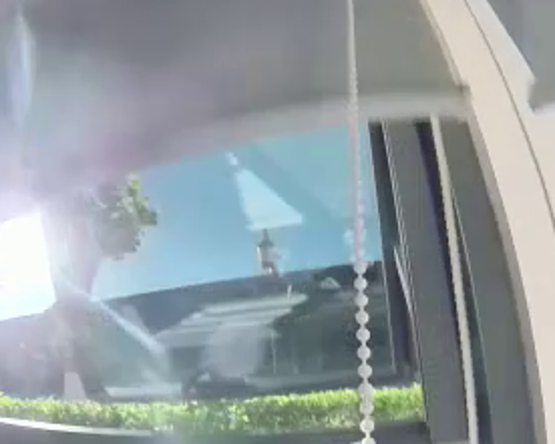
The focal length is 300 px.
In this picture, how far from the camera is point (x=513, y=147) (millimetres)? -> 164 millimetres
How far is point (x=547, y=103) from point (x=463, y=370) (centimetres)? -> 19 centimetres
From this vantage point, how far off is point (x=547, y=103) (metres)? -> 0.12 metres
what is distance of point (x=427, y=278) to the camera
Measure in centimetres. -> 22 centimetres
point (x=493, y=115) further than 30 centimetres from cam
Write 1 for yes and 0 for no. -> 0
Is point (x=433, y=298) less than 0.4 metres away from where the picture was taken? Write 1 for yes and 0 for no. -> 1
